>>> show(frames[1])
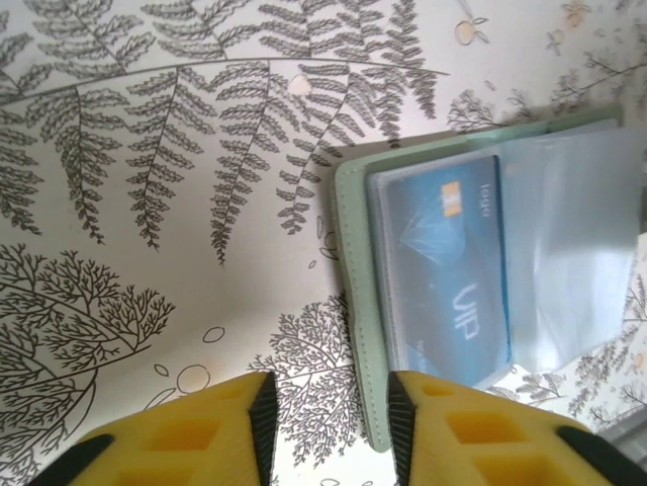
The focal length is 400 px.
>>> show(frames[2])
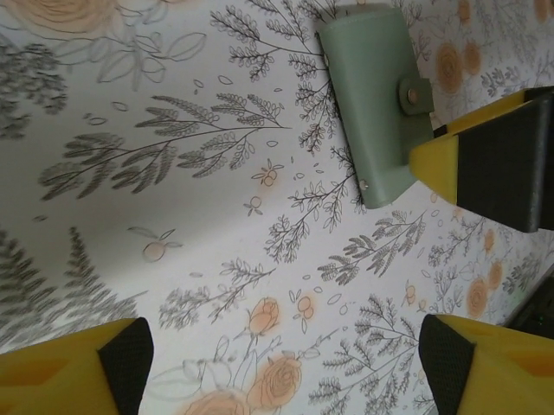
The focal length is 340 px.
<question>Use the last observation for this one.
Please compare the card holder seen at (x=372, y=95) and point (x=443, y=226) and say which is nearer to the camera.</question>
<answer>the card holder seen at (x=372, y=95)</answer>
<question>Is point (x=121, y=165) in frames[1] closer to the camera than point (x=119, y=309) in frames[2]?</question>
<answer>yep</answer>
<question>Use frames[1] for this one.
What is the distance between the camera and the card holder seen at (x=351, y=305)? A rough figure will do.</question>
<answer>approximately 129 mm</answer>
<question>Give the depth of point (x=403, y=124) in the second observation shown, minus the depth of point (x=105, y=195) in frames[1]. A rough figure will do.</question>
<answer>112 mm</answer>
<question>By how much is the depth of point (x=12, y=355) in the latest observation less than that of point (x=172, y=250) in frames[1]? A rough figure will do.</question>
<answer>35 mm</answer>
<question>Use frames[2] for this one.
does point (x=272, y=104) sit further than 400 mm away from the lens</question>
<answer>nope</answer>
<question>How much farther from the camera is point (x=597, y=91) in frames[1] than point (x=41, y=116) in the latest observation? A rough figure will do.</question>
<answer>65 mm</answer>
